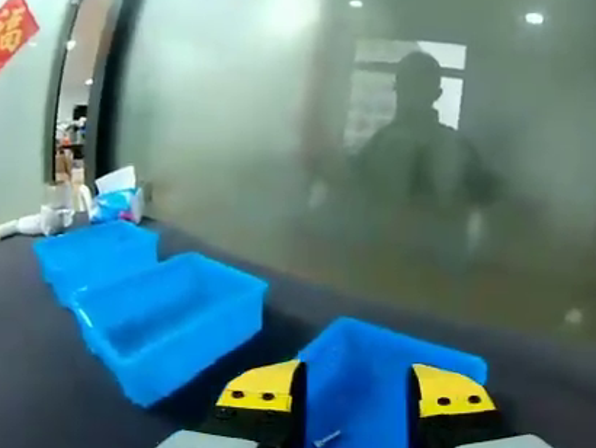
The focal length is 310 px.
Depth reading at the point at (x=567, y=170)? 0.233 metres
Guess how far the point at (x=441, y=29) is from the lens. 0.279 metres
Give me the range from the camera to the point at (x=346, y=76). 0.355 metres
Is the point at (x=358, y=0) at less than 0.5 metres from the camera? yes
